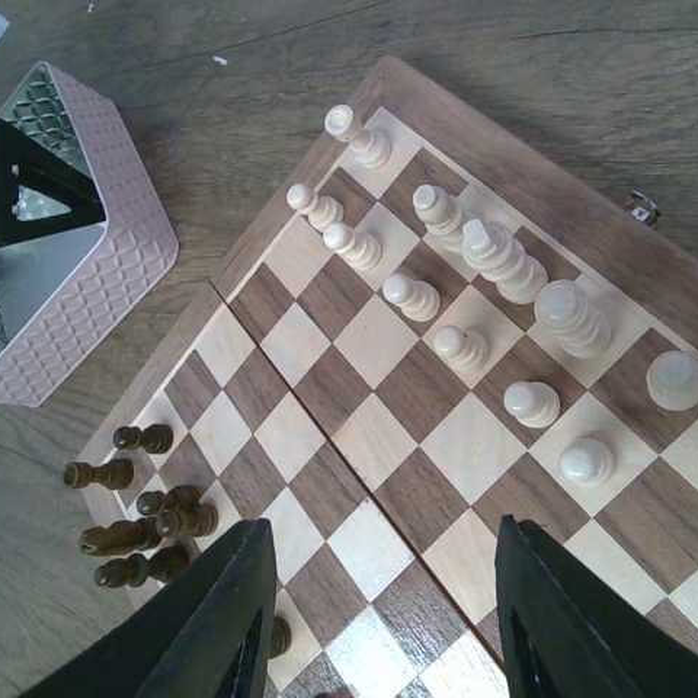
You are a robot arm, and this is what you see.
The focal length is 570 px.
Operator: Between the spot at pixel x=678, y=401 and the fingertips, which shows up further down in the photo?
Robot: The fingertips.
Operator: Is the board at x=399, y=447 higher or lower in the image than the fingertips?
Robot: Higher.
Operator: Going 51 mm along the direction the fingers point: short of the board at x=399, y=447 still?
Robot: Yep.
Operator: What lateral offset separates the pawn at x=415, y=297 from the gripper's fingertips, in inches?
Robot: 0.5 in right.
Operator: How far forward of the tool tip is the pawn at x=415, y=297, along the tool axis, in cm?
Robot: 13.3 cm.
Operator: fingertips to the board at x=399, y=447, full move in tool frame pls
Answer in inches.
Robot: 0.3 in right, 2.4 in down, 4.6 in forward.
